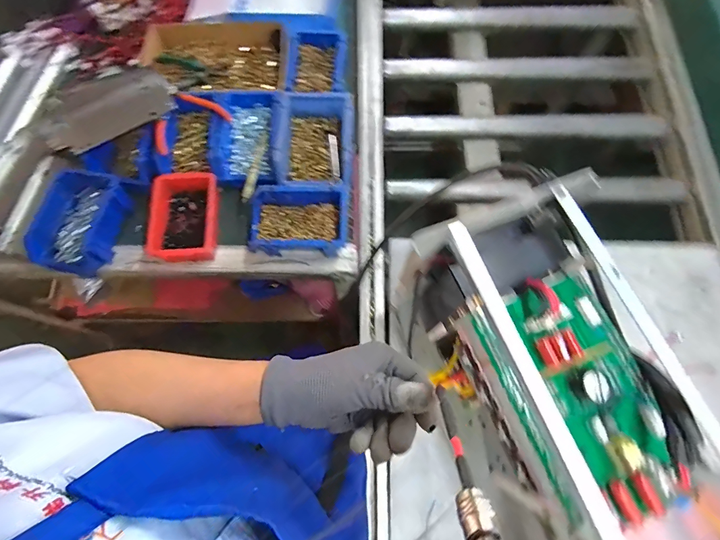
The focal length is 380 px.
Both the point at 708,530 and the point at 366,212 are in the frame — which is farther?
the point at 366,212

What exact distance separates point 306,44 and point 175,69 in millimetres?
262

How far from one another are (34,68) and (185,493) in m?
0.92

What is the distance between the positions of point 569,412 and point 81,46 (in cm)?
103.8

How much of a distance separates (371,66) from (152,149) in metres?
0.46

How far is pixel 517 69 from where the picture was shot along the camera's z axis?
87.7cm

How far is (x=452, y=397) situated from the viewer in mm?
589

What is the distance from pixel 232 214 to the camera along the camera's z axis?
0.71 m

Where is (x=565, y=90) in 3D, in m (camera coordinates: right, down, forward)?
(0.746, -0.650, 1.396)

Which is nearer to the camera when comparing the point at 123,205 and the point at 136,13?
the point at 123,205

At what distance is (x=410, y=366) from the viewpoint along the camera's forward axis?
32.8 centimetres

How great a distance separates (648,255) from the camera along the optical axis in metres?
0.69

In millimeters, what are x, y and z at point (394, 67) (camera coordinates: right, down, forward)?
(76, -450, 853)

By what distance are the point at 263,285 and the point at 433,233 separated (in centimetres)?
59.2

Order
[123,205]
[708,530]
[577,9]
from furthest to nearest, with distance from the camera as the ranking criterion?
1. [577,9]
2. [123,205]
3. [708,530]

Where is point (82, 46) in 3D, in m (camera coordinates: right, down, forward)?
(-0.554, -0.446, 0.769)

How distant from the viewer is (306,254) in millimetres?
661

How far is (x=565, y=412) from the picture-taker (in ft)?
1.20

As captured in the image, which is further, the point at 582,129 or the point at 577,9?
the point at 577,9

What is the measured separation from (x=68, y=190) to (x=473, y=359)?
2.243 ft

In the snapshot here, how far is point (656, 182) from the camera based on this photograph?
29.95 inches

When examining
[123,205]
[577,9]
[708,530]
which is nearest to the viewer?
[708,530]

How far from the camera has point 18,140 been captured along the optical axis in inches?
26.02
